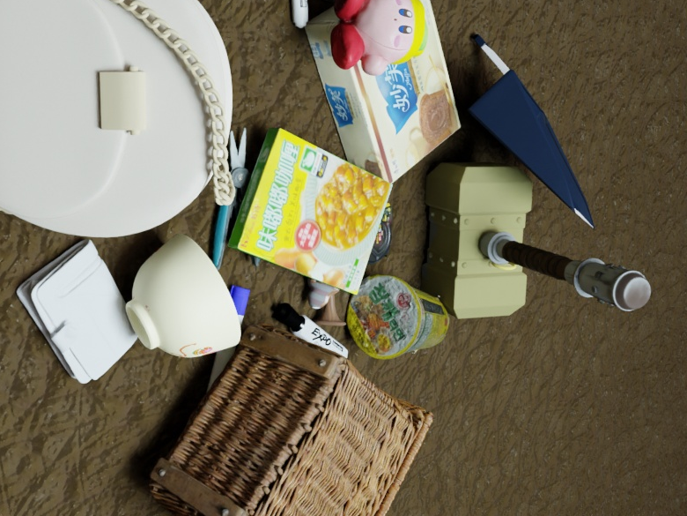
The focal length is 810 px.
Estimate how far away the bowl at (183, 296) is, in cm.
75.1
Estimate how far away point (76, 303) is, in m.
0.72
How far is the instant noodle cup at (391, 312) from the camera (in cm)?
98.8
